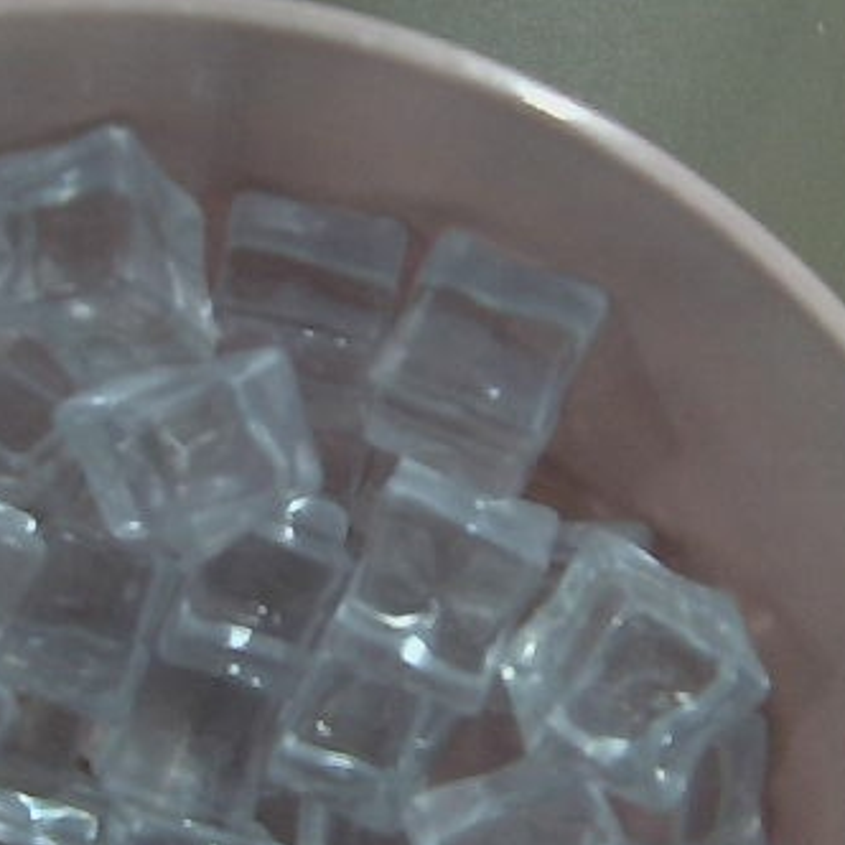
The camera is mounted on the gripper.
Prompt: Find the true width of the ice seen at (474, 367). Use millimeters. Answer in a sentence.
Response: Width-wise, the ice seen at (474, 367) comes in at 23 mm.

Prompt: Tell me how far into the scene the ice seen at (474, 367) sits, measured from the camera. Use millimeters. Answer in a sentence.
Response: The ice seen at (474, 367) is at a depth of 146 mm.

